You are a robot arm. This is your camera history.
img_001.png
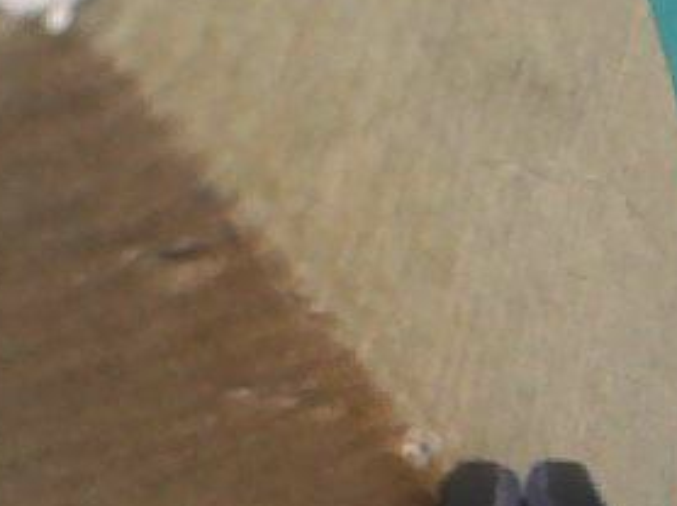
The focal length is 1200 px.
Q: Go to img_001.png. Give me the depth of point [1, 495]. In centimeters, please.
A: 12.0
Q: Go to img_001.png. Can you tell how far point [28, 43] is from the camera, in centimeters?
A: 8.2
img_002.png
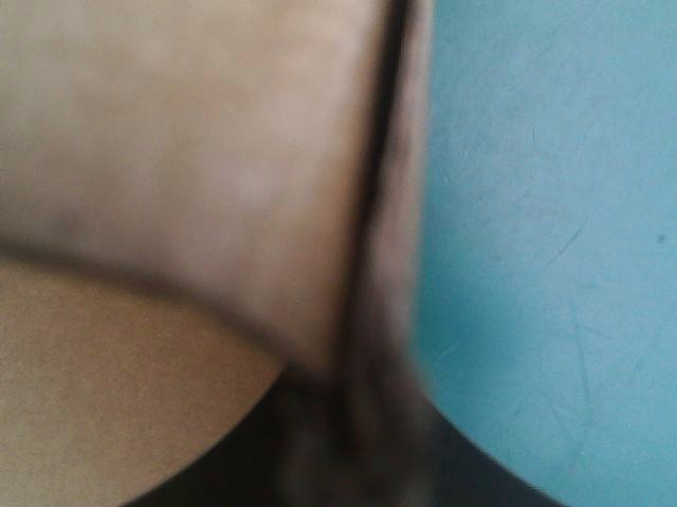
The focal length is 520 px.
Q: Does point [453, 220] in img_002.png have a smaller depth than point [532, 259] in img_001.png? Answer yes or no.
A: no
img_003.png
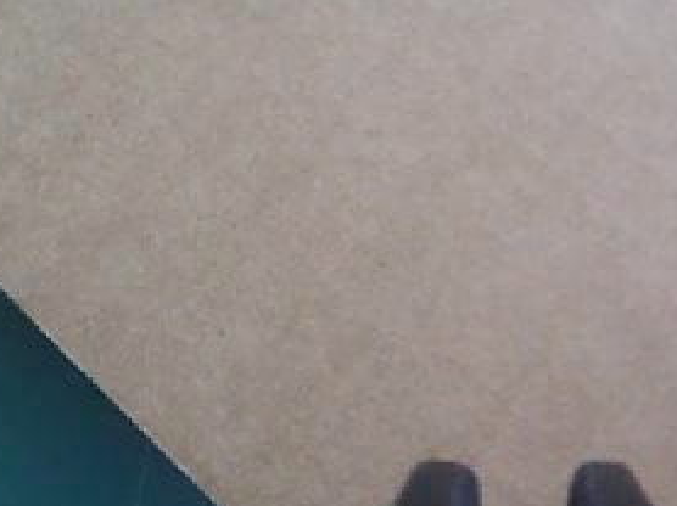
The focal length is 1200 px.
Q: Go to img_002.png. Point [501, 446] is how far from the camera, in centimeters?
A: 25.7
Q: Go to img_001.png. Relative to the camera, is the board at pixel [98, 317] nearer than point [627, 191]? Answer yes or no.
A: yes
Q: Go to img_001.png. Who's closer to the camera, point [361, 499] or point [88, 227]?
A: point [88, 227]
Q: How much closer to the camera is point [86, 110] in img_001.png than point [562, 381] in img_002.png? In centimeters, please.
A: 16.7
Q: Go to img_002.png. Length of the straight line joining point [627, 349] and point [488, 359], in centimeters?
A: 6.4
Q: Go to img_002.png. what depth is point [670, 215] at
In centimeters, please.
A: 24.7
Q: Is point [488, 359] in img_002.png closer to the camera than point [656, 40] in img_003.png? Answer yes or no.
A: no
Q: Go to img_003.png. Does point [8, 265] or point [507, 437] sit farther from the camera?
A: point [8, 265]
